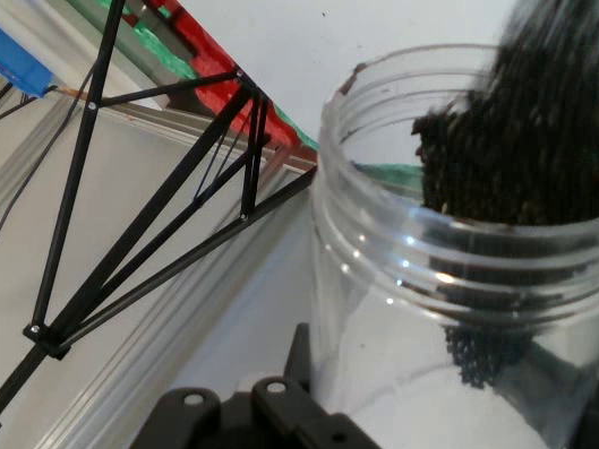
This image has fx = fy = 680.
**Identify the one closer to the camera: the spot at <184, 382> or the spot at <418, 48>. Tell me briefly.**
The spot at <418, 48>, by the look of it.

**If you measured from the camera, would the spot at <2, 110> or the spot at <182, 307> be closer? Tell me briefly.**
The nearer one is the spot at <182, 307>.

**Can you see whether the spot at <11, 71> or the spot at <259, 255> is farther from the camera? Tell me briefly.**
The spot at <11, 71>, I'd say.

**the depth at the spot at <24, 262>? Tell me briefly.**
It's about 85.2 inches away.

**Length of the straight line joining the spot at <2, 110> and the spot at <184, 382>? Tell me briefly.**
That's roughly 96.7 inches.

